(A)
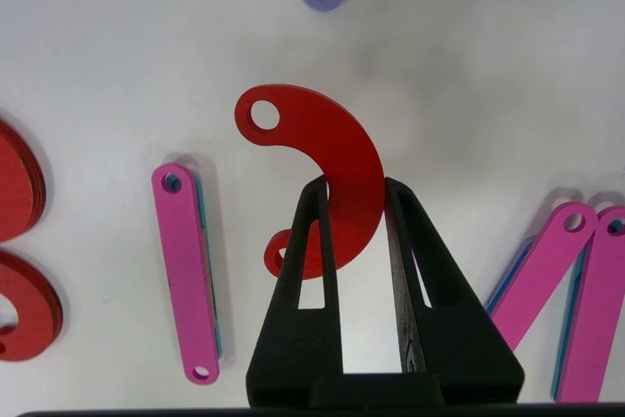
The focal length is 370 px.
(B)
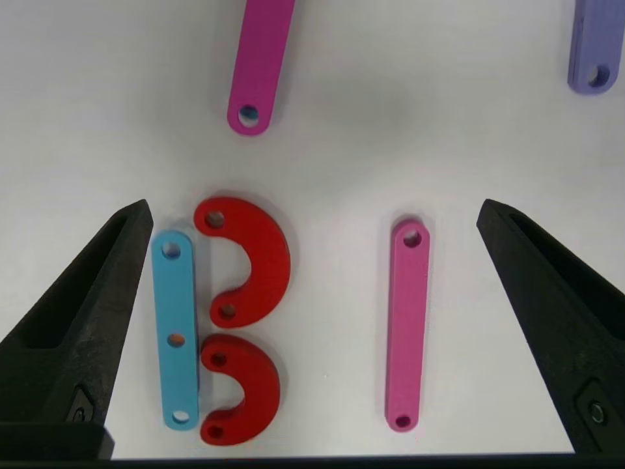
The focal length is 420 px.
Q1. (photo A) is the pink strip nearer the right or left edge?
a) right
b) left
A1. b

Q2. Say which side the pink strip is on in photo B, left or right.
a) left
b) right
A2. b

